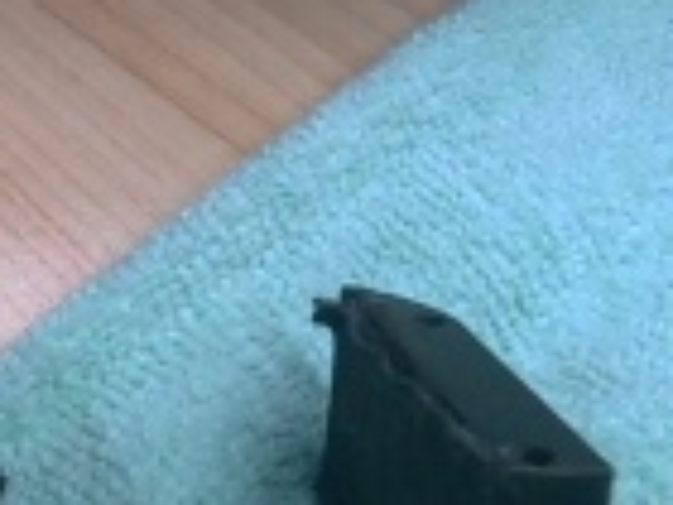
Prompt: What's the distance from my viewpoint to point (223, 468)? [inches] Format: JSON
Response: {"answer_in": 3.8}

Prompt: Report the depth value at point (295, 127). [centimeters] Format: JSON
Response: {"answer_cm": 14.3}

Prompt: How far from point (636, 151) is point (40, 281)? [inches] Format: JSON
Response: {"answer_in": 3.2}

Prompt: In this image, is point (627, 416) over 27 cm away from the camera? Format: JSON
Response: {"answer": false}

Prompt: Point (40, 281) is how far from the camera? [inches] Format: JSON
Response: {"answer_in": 4.8}

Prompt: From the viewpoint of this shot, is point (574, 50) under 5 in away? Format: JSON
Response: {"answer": false}

